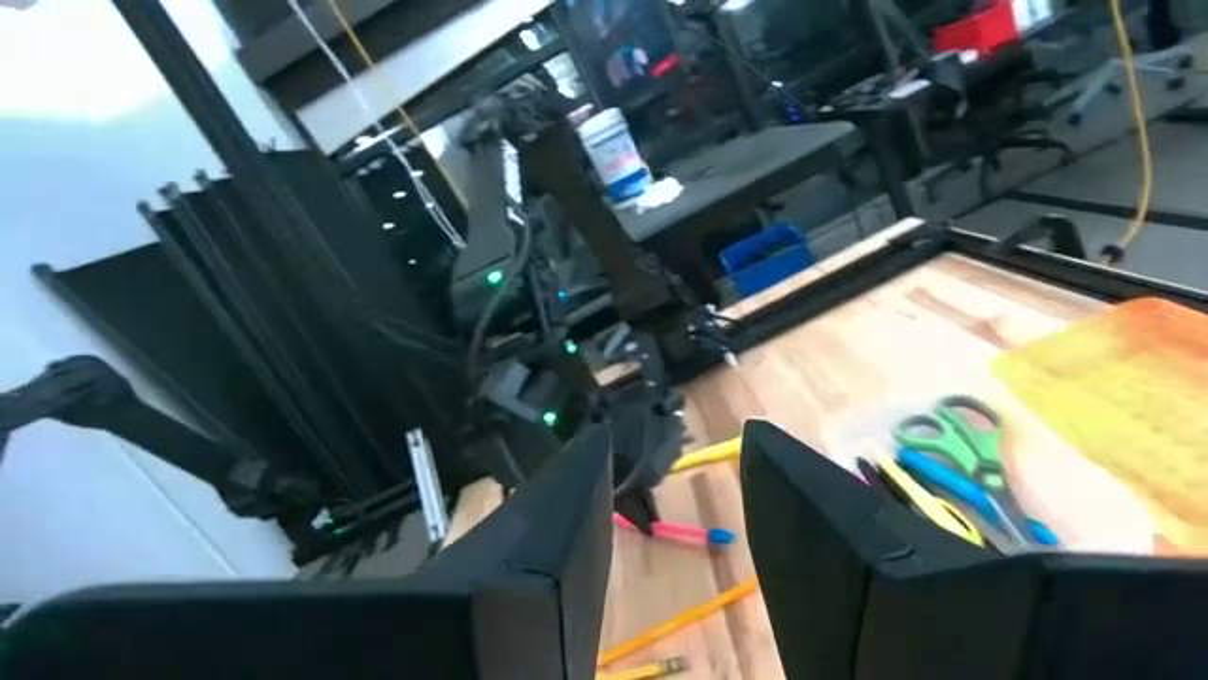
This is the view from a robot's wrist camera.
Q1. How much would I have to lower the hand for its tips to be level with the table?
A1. around 28.8 centimeters

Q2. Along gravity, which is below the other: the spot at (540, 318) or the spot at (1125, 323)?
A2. the spot at (1125, 323)

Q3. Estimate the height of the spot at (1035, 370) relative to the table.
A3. around 1.7 centimeters

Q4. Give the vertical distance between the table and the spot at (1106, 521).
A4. around 2.3 centimeters

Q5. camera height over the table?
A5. around 34.4 centimeters

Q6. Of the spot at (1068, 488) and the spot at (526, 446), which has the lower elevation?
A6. the spot at (1068, 488)

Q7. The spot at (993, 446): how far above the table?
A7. around 2.2 centimeters

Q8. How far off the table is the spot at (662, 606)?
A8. around 0.0 centimeters

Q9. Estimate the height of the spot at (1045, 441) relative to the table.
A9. around 1.6 centimeters

